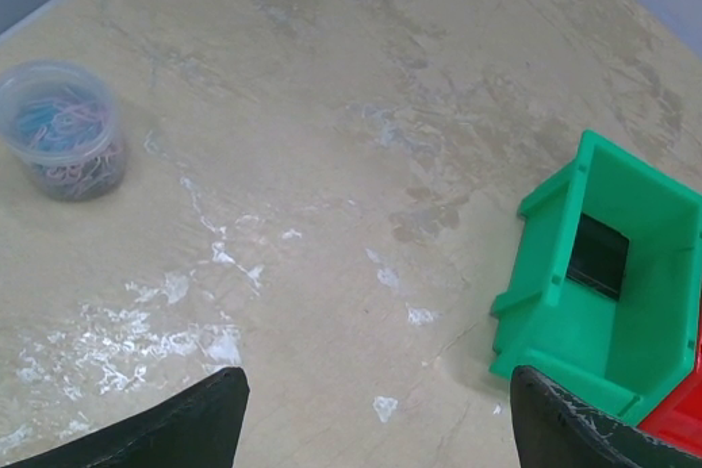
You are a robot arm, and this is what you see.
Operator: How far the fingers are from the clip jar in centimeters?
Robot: 25.6
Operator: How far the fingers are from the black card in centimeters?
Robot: 34.2
